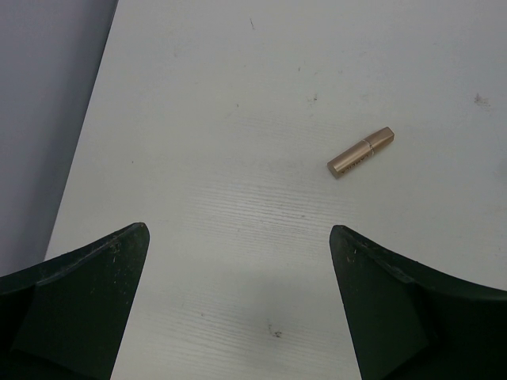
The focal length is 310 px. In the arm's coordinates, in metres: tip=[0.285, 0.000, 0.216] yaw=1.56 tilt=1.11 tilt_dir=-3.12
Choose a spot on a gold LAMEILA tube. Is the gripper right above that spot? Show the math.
Gold LAMEILA tube: at (383, 138)
Where the gripper would land: (256, 250)
Error right in the picture: about 0.141 m
Error up in the picture: about 0.123 m
Picture right, in the arm's axes = (cos(yaw), sin(yaw)) = (cos(1.56), sin(1.56)) = (0.011, 1.000)
Picture up, in the arm's axes = (-sin(yaw), cos(yaw)) = (-1.000, 0.011)
Move = error right * picture right + error up * picture up = 0.141 * (0.011, 1.000) + 0.123 * (-1.000, 0.011) = (-0.121, 0.142) m
Target = tip + move = (0.285, 0.000) + (-0.121, 0.142) = (0.164, 0.142) m
Distance to move = sqrt((-0.121)^2 + 0.142^2) = 0.187 m
Lined up (within 0.02 m)? 0.187 >= 0.02, so no
